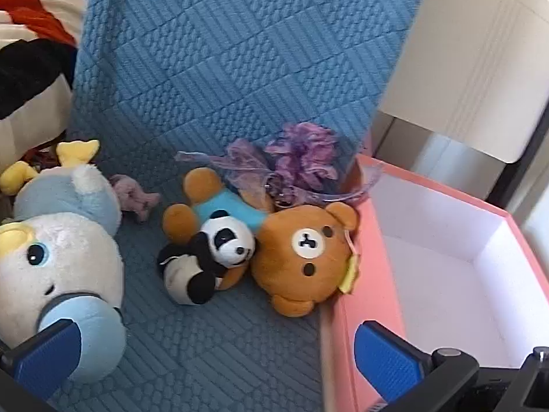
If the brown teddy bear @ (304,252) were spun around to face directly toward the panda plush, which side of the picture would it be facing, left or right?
left
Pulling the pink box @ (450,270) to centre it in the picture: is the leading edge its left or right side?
left
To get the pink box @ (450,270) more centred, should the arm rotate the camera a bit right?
yes
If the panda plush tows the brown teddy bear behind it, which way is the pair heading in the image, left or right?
left
